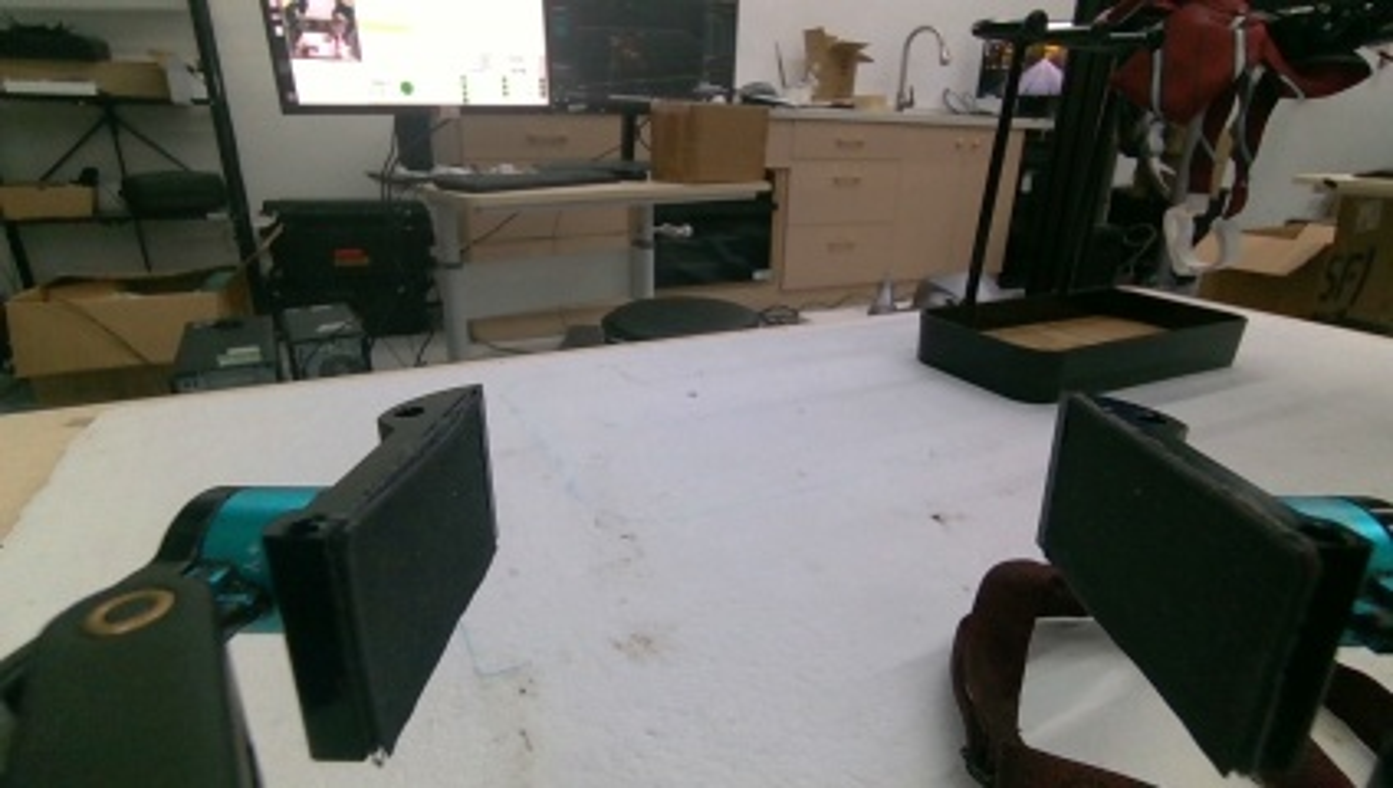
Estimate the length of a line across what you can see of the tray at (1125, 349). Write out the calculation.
Real span ≈ 19.9 cm
Opposite edges: (925, 361), (1242, 328)
Span in the image = sqrt((1242 - 925)^2 + (361 - 328)^2) = 319 px
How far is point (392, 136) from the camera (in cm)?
268.0
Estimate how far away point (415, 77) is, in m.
1.52
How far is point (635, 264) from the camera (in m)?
2.08
